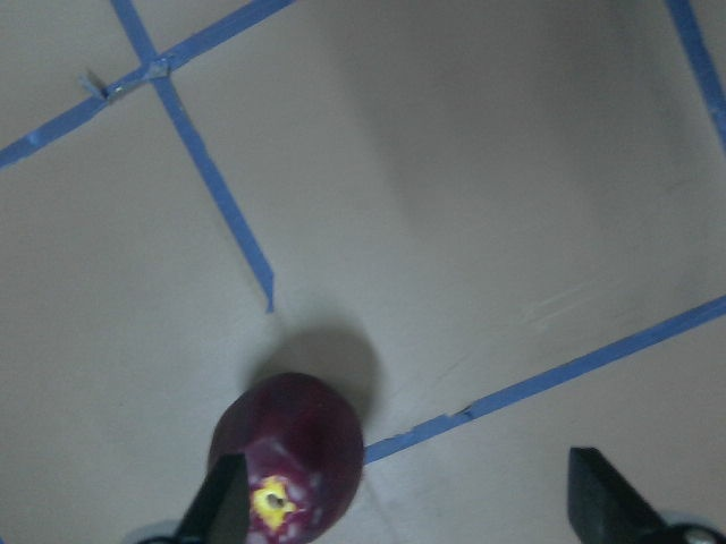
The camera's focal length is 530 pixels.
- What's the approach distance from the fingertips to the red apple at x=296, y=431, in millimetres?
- approx. 71 millimetres
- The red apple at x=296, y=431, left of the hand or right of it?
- left
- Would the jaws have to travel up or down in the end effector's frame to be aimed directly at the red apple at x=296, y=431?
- down
